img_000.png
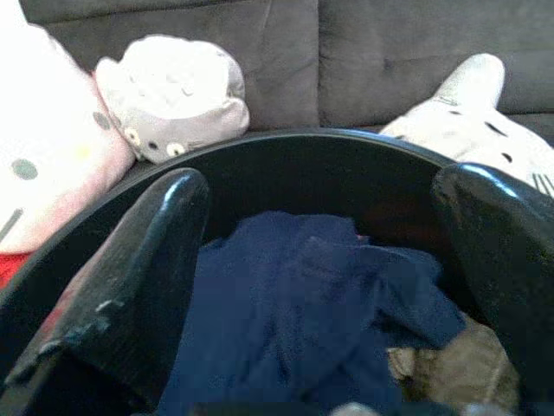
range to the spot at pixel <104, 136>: 28.3 inches.
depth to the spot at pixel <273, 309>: 7.9 inches.
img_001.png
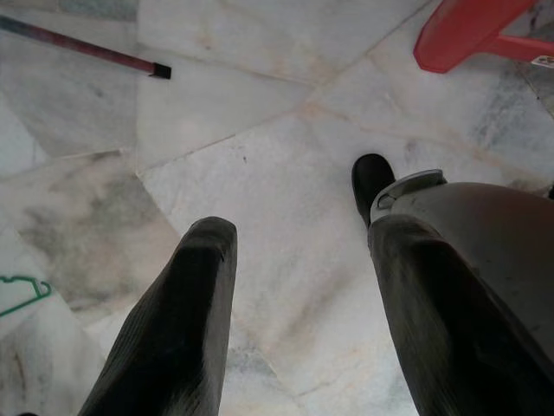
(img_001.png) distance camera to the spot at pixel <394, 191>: 12.8 inches.
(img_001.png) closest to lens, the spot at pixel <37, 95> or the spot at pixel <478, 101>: The spot at pixel <478, 101>.
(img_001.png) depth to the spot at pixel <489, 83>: 22.5 inches.
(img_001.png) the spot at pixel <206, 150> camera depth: 25.4 inches.
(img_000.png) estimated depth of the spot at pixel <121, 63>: 27.8 inches.
